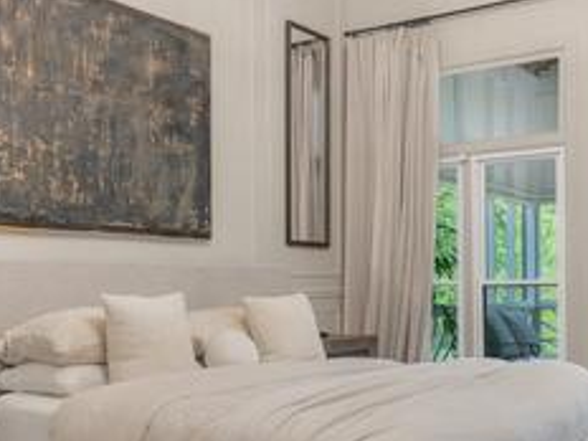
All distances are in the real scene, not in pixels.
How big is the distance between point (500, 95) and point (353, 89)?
1.05 m

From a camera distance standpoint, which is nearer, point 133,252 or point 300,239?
point 133,252

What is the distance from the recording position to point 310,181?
18.3 ft

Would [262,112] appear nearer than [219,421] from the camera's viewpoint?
No

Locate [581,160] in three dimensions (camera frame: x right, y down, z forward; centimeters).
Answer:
(177, -35, 487)

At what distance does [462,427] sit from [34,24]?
9.12 ft

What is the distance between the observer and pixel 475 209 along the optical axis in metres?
5.37

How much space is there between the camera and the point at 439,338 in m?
5.46

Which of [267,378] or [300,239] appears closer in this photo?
[267,378]

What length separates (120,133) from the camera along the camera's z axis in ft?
13.8

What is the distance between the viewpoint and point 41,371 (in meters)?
3.22

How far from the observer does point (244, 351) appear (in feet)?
11.9

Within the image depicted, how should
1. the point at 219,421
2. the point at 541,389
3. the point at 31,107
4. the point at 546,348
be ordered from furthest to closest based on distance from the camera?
the point at 546,348 → the point at 31,107 → the point at 541,389 → the point at 219,421

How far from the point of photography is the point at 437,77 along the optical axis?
5.42m

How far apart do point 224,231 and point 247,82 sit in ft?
3.17

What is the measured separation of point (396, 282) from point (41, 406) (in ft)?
9.50

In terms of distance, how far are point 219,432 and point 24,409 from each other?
1100 mm

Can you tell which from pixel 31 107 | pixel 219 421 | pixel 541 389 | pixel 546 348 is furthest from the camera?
pixel 546 348

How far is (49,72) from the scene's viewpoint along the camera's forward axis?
393 centimetres

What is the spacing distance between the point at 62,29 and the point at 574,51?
2.97 metres

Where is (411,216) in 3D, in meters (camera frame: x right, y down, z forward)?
(0.80, -0.01, 5.37)

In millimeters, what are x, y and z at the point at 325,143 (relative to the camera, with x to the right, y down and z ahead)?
(239, -523, 5740)

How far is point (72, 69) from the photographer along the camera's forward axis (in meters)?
4.04
